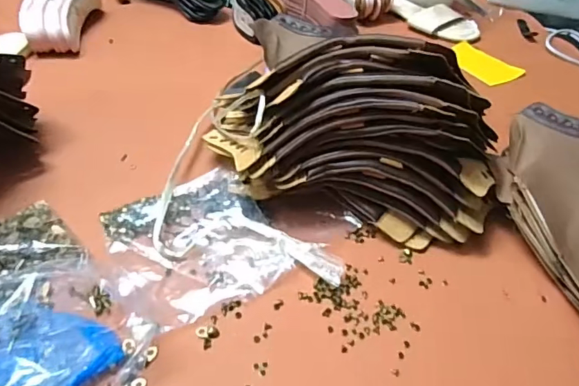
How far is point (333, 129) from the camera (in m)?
0.43
